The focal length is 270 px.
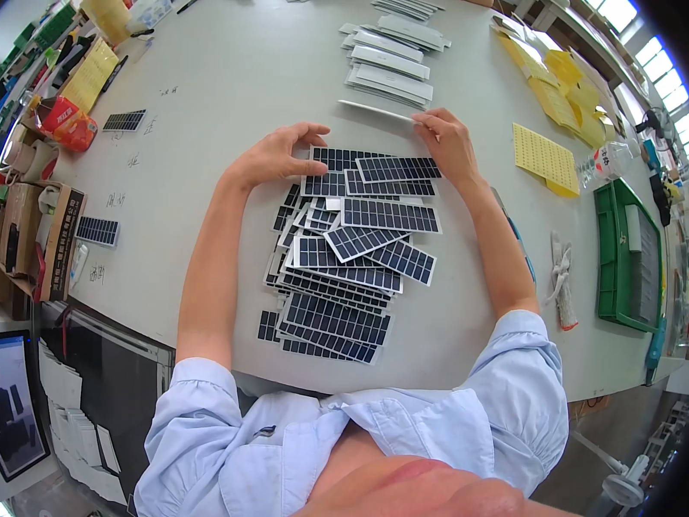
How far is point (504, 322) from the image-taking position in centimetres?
26.5

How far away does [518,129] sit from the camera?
1.352 feet

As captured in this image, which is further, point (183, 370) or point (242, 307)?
point (242, 307)

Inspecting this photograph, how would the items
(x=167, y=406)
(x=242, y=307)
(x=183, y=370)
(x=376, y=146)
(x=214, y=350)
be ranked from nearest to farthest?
(x=167, y=406) < (x=183, y=370) < (x=214, y=350) < (x=242, y=307) < (x=376, y=146)

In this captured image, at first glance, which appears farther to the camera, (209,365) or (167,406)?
(209,365)

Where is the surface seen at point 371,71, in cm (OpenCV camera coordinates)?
(5.5, -32.3, 37.7)

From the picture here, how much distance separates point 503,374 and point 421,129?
33.8 centimetres

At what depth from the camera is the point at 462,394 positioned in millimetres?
180

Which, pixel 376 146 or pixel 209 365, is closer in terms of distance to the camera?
pixel 209 365

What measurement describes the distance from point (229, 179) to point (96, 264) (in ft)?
1.039

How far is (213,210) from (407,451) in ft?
1.002

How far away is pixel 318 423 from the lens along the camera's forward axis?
0.671 ft

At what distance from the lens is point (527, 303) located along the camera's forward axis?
0.308 metres

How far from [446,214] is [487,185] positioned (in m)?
0.077

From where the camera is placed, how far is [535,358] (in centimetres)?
20.0

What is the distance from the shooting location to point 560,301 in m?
0.375

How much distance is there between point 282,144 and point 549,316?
1.736 ft

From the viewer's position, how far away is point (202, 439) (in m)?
0.159

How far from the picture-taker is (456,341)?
0.358 meters

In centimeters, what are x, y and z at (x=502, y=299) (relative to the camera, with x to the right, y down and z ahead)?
(23.1, 5.7, 33.4)

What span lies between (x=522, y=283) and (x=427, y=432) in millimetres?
260

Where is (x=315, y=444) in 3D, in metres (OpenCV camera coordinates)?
(-0.020, 0.154, 0.179)

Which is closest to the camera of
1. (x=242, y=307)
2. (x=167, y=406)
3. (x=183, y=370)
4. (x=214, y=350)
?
(x=167, y=406)
